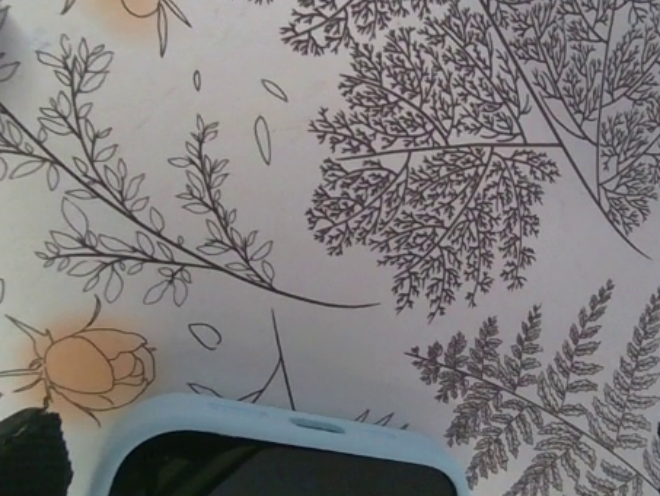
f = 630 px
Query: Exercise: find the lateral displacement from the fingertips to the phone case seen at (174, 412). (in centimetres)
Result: 3.5 left
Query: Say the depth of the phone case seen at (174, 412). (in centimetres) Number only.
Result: 11.3
